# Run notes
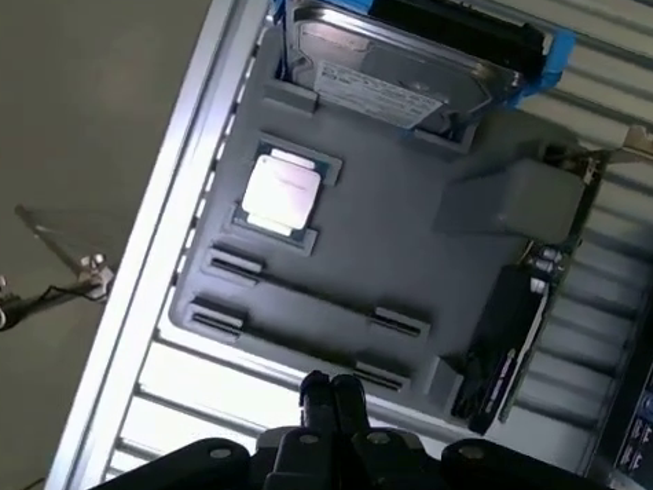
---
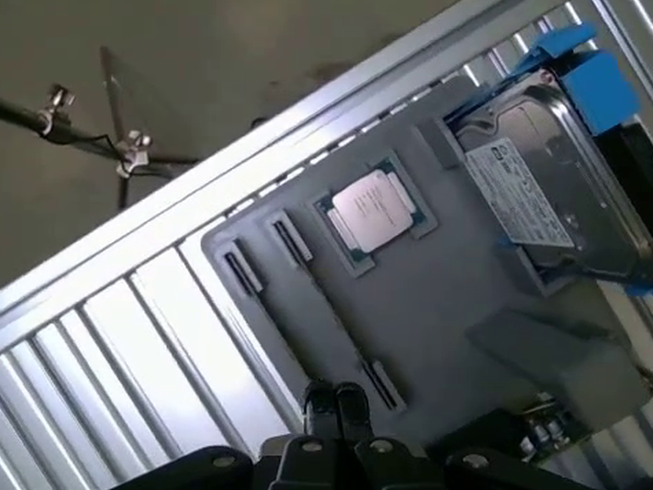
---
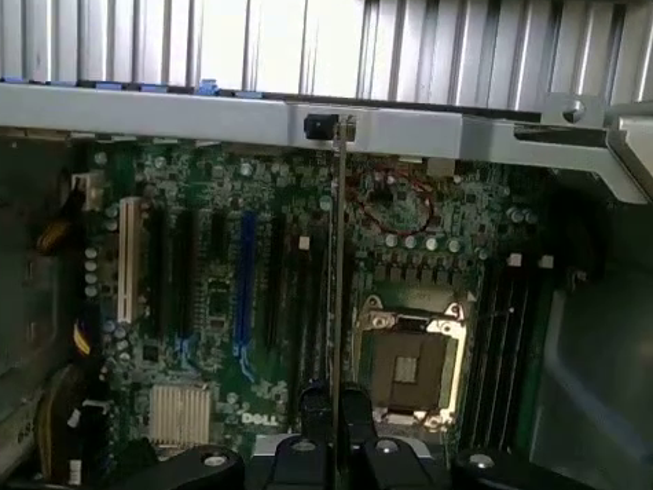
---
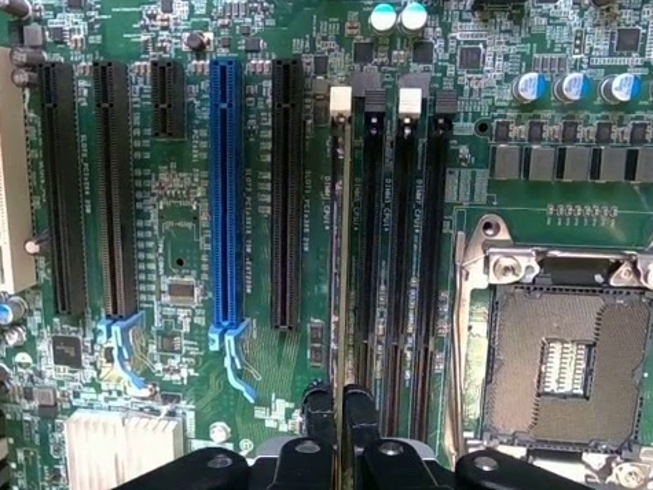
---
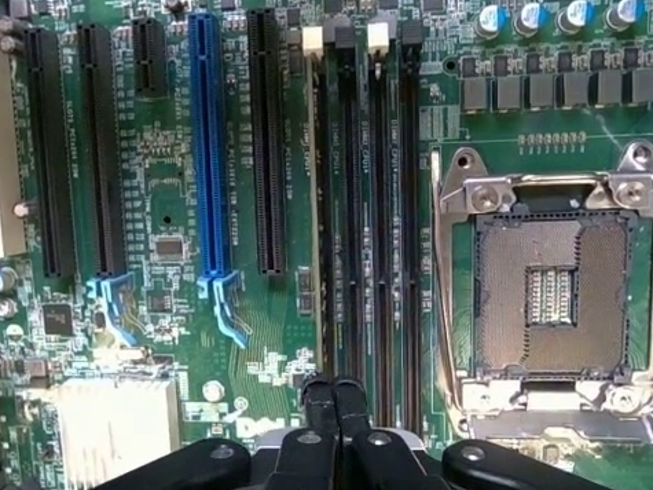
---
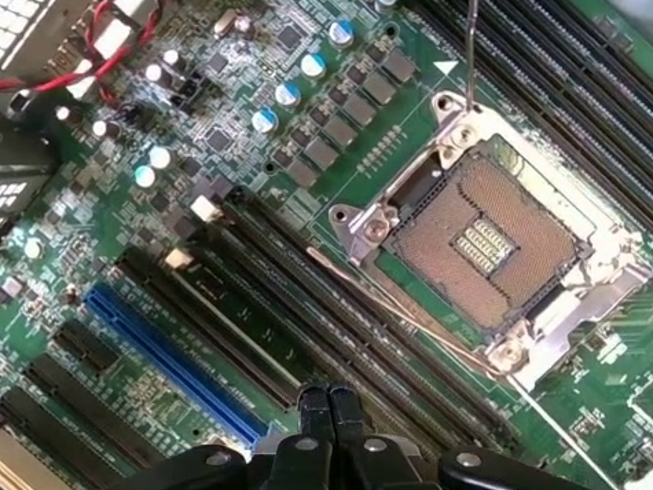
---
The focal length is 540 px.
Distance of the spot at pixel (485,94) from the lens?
7.9 in
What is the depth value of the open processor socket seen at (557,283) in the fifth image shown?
7.5 in
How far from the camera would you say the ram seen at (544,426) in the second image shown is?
11.7 in
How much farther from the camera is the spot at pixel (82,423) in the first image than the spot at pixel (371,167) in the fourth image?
6.8 in
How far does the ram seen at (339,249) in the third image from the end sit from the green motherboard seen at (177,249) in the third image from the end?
2.3 in
